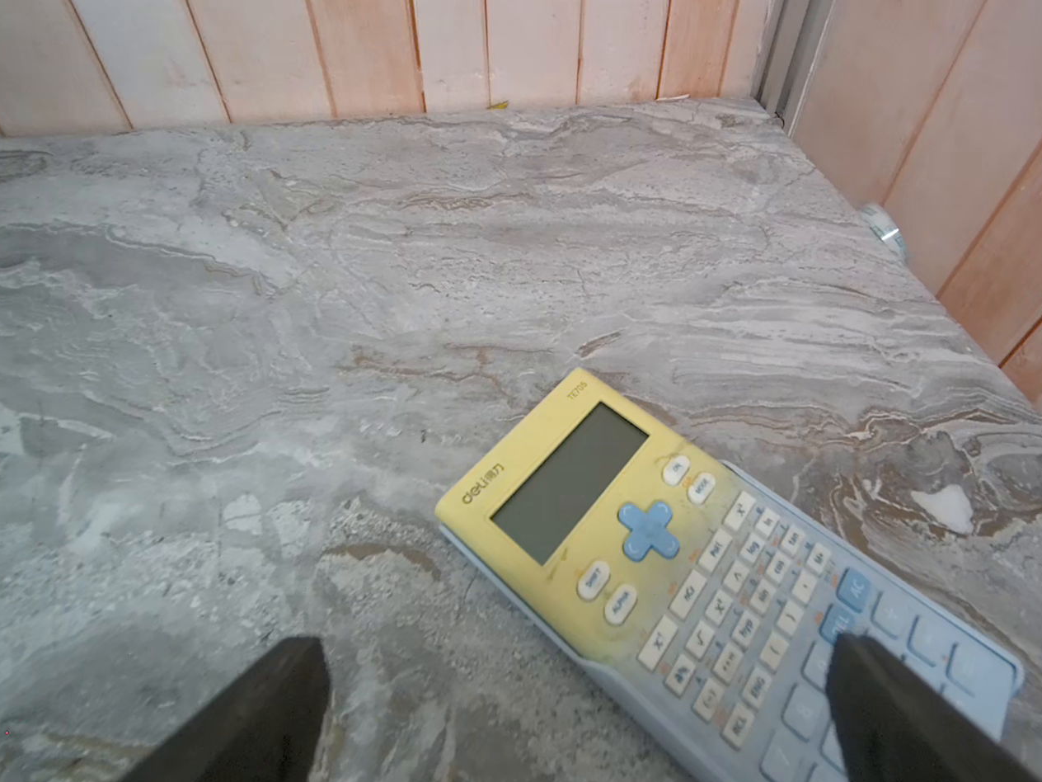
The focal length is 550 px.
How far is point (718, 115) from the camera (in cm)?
42.0
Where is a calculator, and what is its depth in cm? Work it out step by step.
Position in the image: (593, 496)
Edge pixels: (630, 713), (813, 521)
Size in pixels = √((813 − 630)² + (713 − 521)²) = 265 px
True size ≈ 8.4 cm
Depth = focal length × true size ÷ size in pixels = 550 × 8.4 ÷ 265 = 17.4 cm
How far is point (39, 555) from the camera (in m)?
0.18
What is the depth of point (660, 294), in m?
0.28
